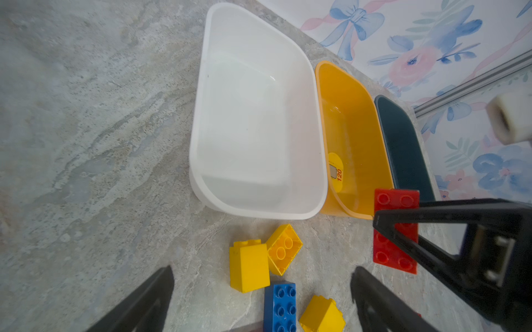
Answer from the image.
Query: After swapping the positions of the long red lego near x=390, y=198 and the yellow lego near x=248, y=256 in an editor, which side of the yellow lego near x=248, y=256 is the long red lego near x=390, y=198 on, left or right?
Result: Left
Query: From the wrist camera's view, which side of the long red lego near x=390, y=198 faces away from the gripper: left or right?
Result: Right
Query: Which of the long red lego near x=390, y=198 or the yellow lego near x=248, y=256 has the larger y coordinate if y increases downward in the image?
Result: The yellow lego
